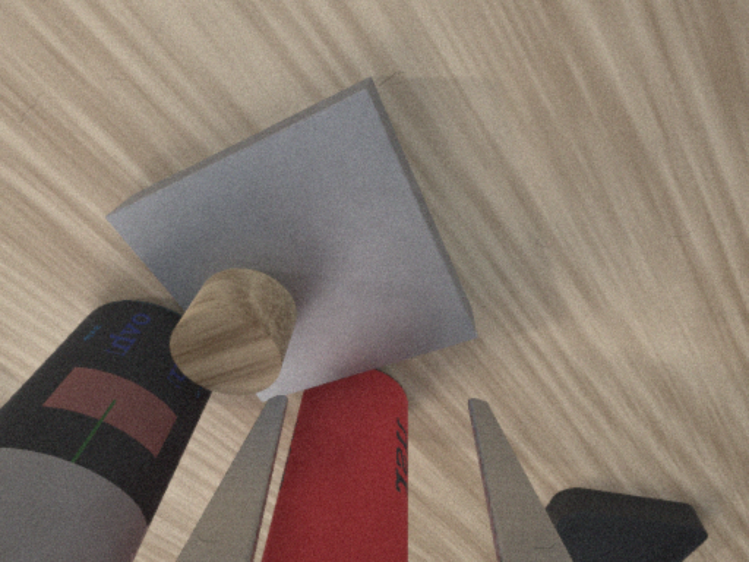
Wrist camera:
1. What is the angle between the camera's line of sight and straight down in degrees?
34
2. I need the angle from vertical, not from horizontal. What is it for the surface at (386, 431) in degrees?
0
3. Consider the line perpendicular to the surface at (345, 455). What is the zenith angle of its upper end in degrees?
90
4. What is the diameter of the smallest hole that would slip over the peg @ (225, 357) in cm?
3.9
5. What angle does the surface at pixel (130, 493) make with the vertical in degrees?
0
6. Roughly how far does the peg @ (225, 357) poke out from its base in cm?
2.7
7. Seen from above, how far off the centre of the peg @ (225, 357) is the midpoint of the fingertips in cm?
5.4
